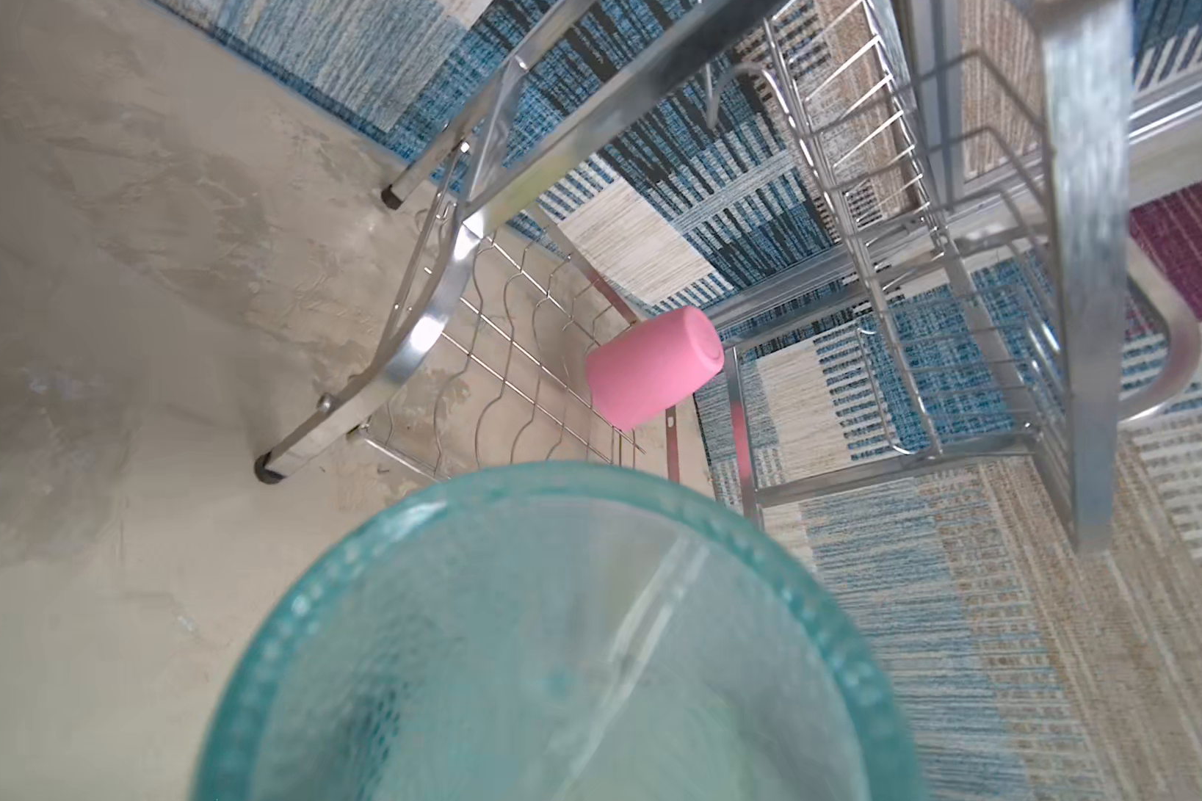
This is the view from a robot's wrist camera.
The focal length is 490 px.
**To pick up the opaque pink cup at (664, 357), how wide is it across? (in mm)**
Approx. 72 mm

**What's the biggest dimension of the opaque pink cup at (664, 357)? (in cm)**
Approx. 11.8 cm

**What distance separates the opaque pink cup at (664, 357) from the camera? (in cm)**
Approx. 40.3 cm

